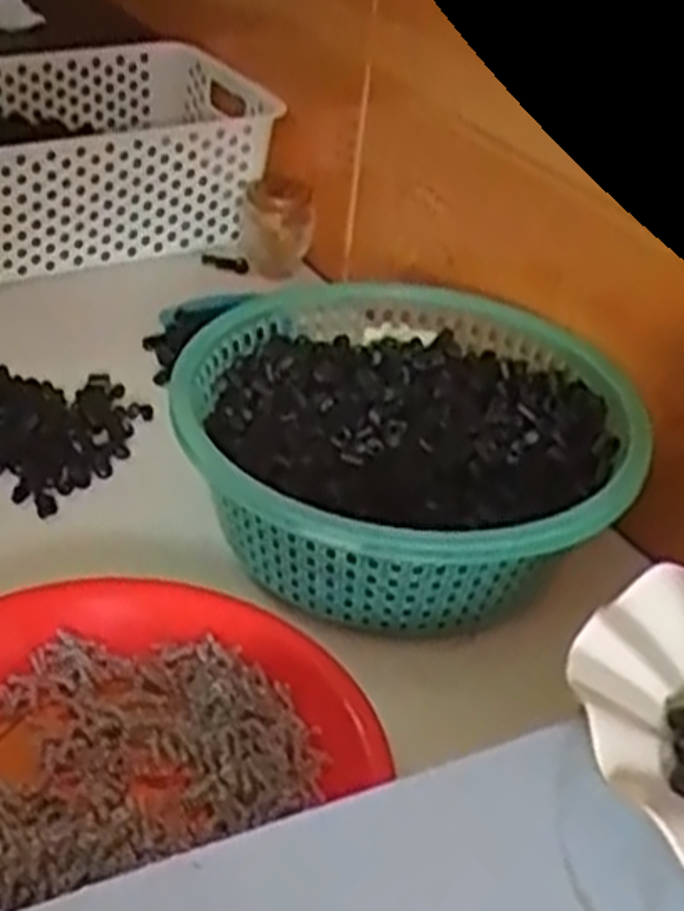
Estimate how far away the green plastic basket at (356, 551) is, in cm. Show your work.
Edge pixels: (176, 439), (652, 439)
Real size: about 25.7 cm
Apparent size = 652 - 176 = 476 px
Focal length: about 1190 px
Depth = focal length * real size / apparent size = 1190 * 25.7 / 476 = 64.2 cm
